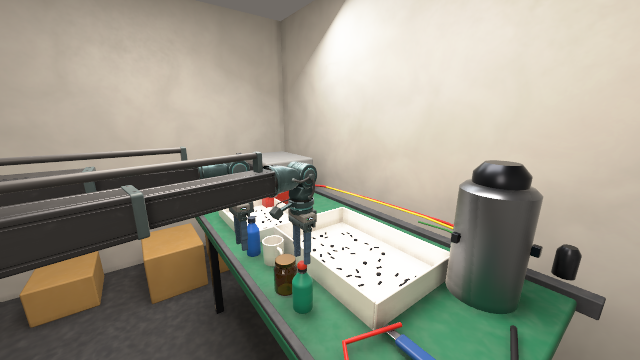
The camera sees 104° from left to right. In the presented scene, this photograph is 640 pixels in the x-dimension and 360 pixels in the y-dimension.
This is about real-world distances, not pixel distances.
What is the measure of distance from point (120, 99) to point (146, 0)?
0.791m

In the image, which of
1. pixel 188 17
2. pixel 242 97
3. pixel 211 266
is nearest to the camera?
pixel 211 266

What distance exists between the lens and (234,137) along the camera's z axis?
2558 millimetres

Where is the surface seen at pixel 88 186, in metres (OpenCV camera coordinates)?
(-0.478, 0.013, 0.519)

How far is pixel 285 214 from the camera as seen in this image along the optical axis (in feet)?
4.672

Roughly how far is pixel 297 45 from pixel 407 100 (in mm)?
1398

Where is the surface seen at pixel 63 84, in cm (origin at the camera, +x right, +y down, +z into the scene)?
(-181.1, -67.4, 177.6)

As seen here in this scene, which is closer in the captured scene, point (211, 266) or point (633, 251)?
point (633, 251)

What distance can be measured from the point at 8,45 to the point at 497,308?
2.906 metres

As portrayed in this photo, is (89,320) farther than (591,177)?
Yes

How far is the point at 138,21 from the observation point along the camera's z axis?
1946 millimetres

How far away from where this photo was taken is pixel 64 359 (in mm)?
1382

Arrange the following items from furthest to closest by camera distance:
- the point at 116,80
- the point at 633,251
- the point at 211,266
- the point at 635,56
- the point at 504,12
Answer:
1. the point at 116,80
2. the point at 211,266
3. the point at 504,12
4. the point at 633,251
5. the point at 635,56

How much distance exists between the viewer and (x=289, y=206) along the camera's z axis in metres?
0.647

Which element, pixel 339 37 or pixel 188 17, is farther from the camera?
pixel 188 17

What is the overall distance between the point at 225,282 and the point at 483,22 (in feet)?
7.699

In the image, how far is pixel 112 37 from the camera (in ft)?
6.159

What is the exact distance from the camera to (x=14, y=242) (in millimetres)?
291

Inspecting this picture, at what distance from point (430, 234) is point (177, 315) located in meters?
1.691

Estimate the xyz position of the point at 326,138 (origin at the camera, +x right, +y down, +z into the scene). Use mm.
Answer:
(59, -375, 2272)

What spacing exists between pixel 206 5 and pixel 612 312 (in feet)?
10.461

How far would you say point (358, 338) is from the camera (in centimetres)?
60.4

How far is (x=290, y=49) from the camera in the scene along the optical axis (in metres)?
2.531
